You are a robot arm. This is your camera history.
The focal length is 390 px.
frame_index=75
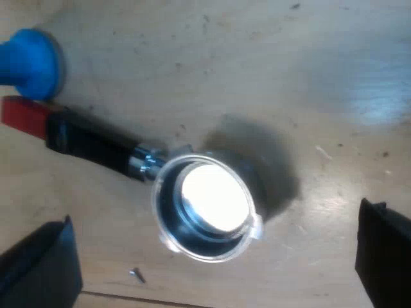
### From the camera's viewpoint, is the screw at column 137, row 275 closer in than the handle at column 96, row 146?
no

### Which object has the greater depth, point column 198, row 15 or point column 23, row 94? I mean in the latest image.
point column 23, row 94

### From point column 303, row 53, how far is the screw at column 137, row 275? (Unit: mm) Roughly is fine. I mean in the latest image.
198

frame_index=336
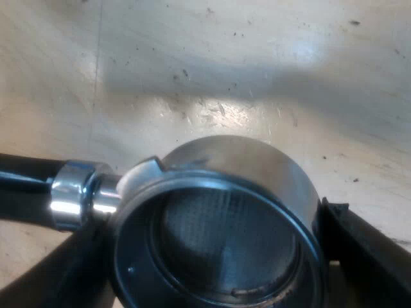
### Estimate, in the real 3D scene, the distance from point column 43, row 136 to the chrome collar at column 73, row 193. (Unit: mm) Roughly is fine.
176

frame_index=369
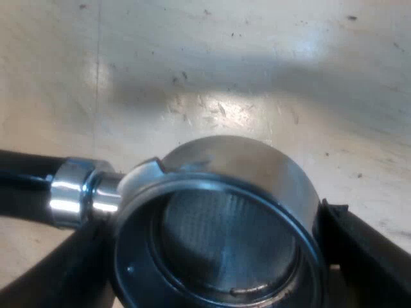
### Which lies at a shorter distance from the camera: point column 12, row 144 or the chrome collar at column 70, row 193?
chrome collar at column 70, row 193

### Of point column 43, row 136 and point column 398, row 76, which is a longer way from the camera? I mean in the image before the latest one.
point column 43, row 136

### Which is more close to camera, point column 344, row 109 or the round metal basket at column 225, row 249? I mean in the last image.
round metal basket at column 225, row 249

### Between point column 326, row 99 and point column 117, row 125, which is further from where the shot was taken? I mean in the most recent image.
point column 117, row 125

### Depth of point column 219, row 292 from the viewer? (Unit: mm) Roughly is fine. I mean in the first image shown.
261

